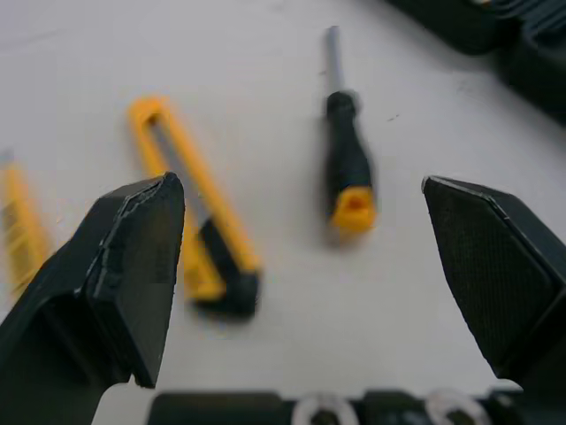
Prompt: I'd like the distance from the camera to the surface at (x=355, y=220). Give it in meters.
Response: 0.161 m

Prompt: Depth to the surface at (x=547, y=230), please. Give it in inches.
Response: 2.5 in

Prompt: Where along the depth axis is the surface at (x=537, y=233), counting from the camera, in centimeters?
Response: 6.2 cm

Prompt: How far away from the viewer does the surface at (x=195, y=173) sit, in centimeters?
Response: 18.6 cm

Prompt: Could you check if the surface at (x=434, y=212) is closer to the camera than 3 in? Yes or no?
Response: no

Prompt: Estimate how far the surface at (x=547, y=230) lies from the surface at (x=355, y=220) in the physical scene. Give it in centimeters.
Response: 9.9 cm

